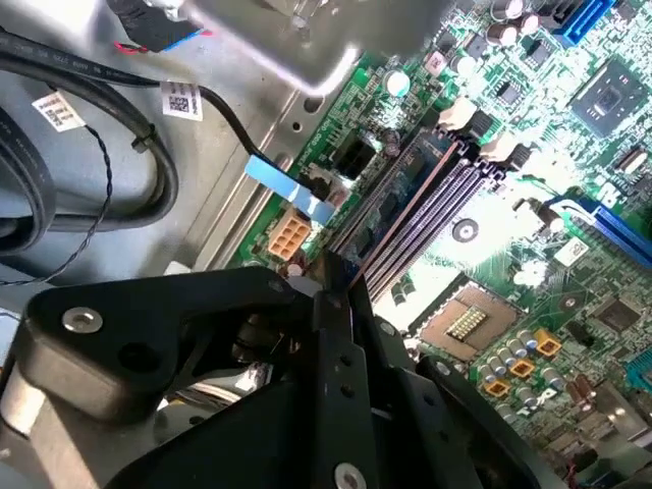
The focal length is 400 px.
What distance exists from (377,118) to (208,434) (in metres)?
0.119

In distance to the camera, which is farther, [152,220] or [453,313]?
[453,313]

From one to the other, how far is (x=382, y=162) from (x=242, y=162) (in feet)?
0.189

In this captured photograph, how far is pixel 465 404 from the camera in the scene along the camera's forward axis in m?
0.094

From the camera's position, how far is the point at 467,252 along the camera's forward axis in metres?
0.169

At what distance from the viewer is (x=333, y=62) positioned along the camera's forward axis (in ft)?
0.456

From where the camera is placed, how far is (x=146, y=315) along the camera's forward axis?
74mm

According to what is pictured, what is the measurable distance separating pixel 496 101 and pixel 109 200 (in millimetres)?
152

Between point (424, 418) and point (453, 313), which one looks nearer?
point (424, 418)

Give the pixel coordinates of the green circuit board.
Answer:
[499,229]

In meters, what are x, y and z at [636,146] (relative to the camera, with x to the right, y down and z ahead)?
(0.120, -0.038, 0.154)

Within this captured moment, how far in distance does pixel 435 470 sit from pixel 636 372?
20.0 cm

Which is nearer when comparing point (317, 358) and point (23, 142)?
point (317, 358)

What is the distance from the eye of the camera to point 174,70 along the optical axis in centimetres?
14.0

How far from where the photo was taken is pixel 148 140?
13.7 cm

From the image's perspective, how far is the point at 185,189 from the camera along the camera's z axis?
171 millimetres

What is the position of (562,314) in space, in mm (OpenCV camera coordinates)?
(111, 33, 187)

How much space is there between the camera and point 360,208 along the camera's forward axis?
0.154 metres
